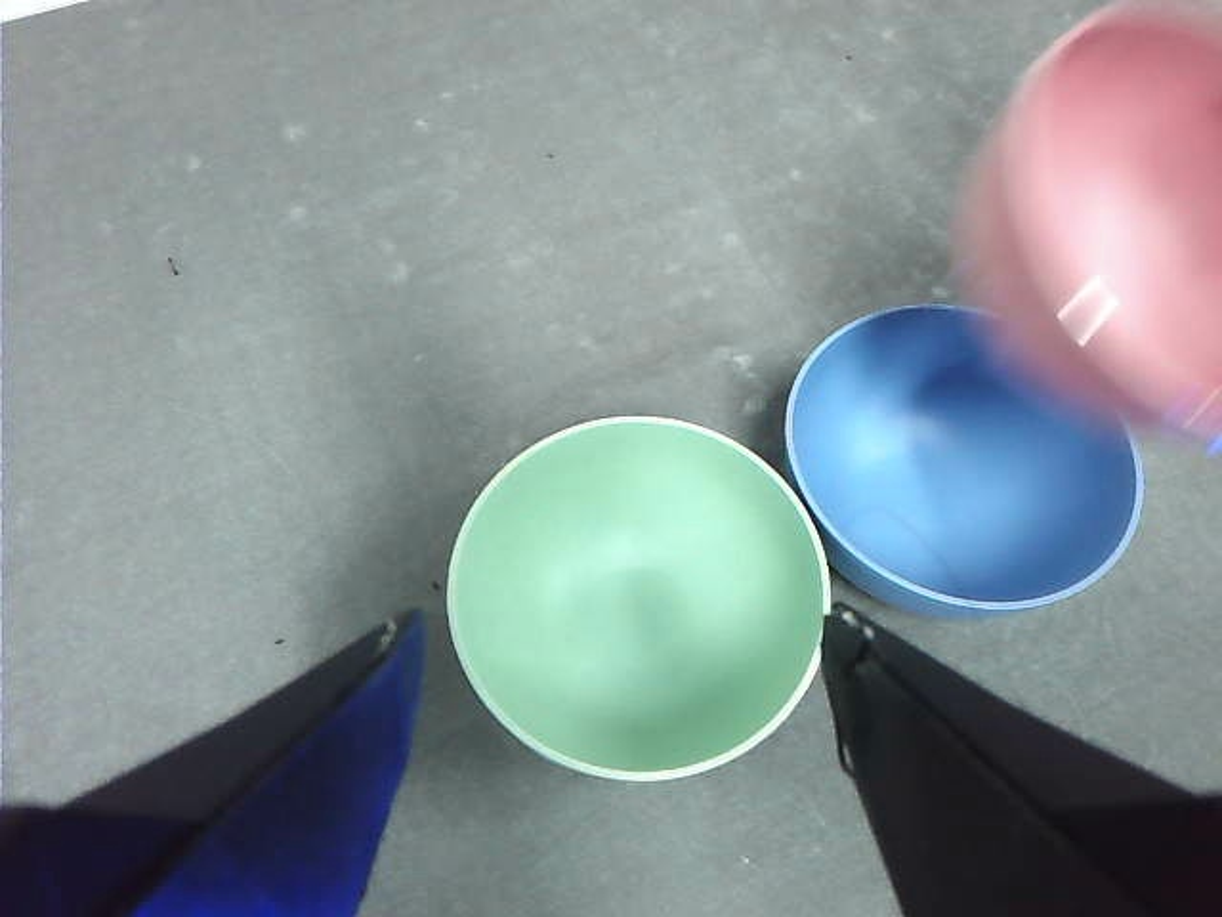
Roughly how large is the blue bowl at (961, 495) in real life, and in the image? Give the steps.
Actual size ≈ 14.5 cm
Edges: (810, 355), (1085, 587)
Apparent size = sqrt((1085 - 810)^2 + (587 - 355)^2) = 360 px
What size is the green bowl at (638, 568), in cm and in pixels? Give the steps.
Actual size ≈ 14.7 cm
Edges: (449, 599), (827, 599)
Apparent size = 827 - 449 = 378 px
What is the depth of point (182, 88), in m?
0.588
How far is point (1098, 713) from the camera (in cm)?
38.5
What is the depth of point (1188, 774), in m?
0.372
